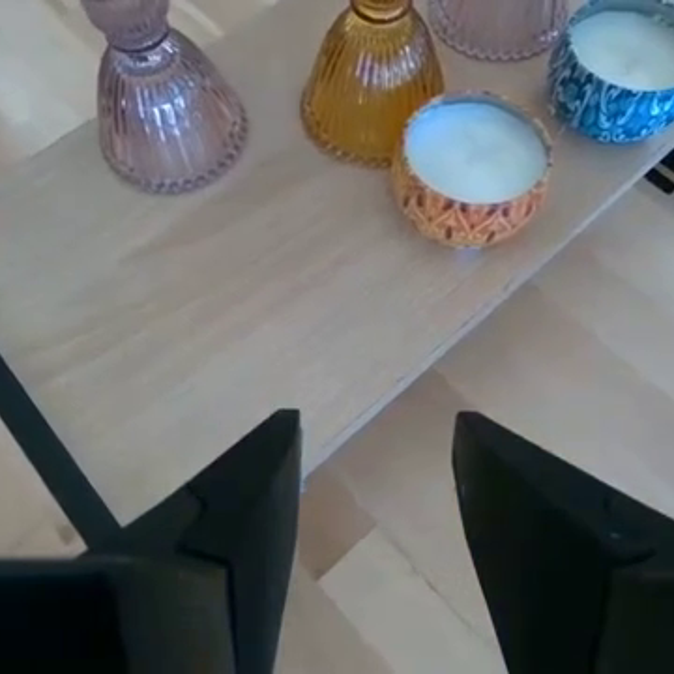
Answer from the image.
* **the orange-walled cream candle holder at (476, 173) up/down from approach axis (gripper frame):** Up by 3.3 cm
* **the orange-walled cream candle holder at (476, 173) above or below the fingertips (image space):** Above
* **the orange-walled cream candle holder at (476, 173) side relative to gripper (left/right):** Right
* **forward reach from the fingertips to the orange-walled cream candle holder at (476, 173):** 14.4 cm
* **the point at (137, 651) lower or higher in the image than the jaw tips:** Lower
